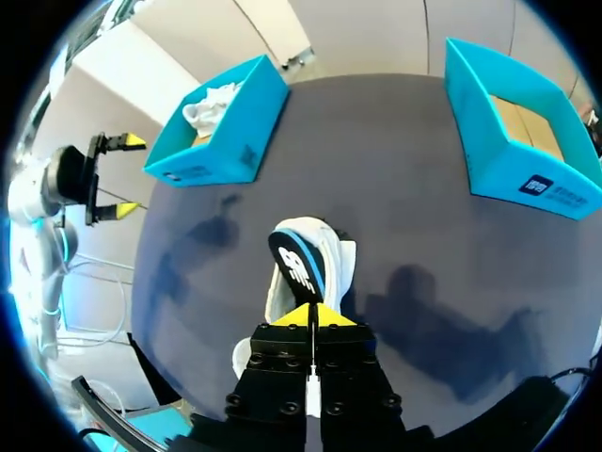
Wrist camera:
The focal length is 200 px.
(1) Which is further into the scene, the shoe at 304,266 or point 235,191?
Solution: point 235,191
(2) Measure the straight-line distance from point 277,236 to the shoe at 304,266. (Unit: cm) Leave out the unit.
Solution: 4.1
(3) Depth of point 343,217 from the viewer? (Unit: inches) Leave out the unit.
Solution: 12.1
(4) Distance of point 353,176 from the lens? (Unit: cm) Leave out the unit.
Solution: 31.8
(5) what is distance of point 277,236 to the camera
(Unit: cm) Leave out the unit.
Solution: 20.1
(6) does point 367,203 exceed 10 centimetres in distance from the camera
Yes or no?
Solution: Yes.
